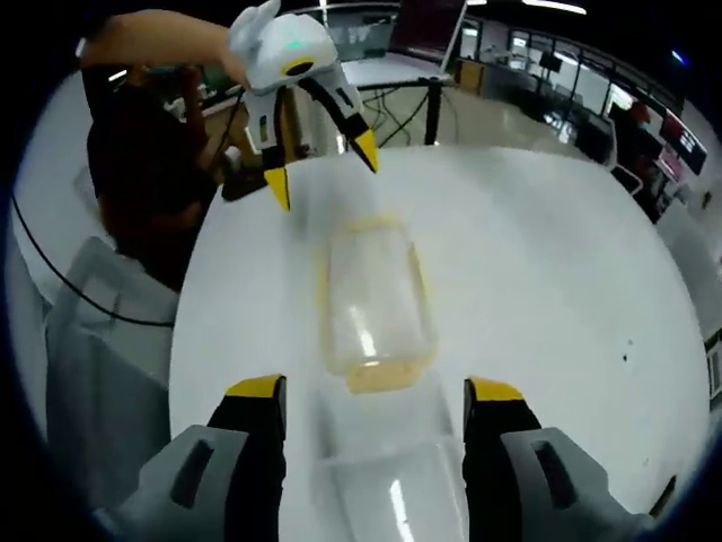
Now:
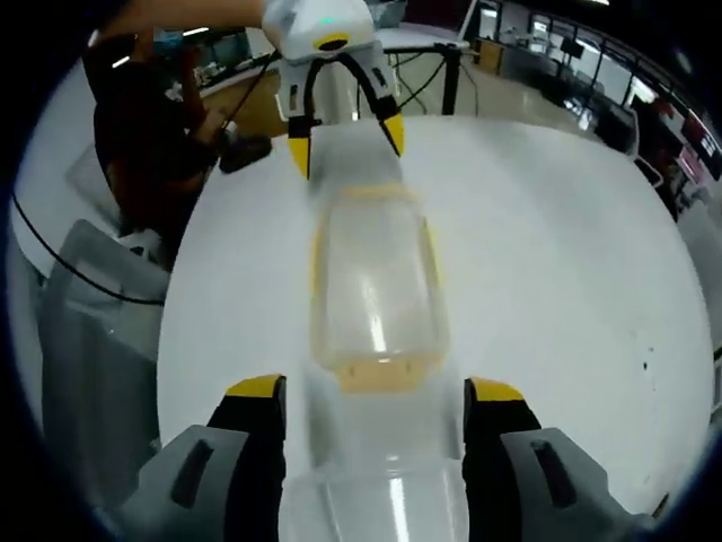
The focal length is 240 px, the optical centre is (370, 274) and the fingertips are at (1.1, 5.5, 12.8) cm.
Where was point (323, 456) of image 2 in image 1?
[333, 454]
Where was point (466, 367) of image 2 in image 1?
[458, 368]
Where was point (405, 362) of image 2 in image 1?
[404, 365]
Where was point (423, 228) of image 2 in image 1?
[411, 251]
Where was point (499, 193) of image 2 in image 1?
[478, 216]
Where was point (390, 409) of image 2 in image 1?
[393, 406]
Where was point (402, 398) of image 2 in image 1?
[402, 395]
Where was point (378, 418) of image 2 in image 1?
[382, 414]
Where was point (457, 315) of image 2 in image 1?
[444, 323]
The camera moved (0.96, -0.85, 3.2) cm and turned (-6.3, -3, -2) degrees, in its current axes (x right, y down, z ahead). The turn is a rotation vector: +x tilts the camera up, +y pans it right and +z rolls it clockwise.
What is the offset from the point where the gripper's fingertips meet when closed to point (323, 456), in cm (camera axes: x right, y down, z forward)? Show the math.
In image 1: (333, 454)
Lens distortion: too large to triangulate
Estimated depth ≈ 14.2 cm
Right of the camera ≈ -3.7 cm
Down from the camera ≈ 13.9 cm
Offset = (right, down, depth) - fingertips = (-3.7, 13.9, 14.2) - (1.1, 5.5, 12.8) = (-4.8, 8.4, 1.4) cm
Is that point where the fingertips would close? no
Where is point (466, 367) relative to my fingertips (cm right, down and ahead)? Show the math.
In image 1: (458, 368)
Lens distortion: large, but it has little effect on this depth
Without the rotation = (458, 368) rotated by (6.3, 3, 2) degrees = (466, 343)
Parallax in y = 343 - 367 = -24 px
Pixels from centre = 343 - 274 = 69 px
Depth = (focal length × move down - pixels from centre × move ahead) / parallax = (240 × (-0.85) - 69 × 3.2) / (-24) = (-204 - 220.8) / (-24) = -424.8 / (-24) = 17.7 cm
Right of the camera ≈ 7.9 cm
Down from the camera ≈ 7.7 cm
Offset = (right, down, depth) - fingertips = (7.9, 7.7, 17.7) - (1.1, 5.5, 12.8) = (6.8, 2.2, 4.9) cm
Is that point where the fingertips would close? no
